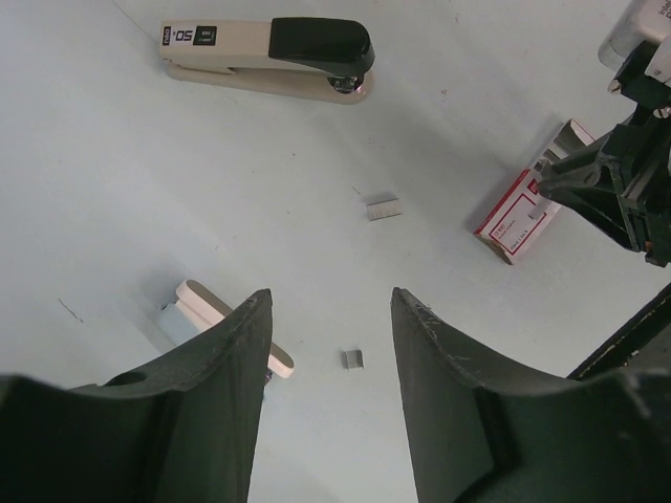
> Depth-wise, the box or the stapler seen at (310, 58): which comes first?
stapler
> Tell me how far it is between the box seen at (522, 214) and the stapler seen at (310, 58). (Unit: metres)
0.196
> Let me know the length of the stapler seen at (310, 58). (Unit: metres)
0.145
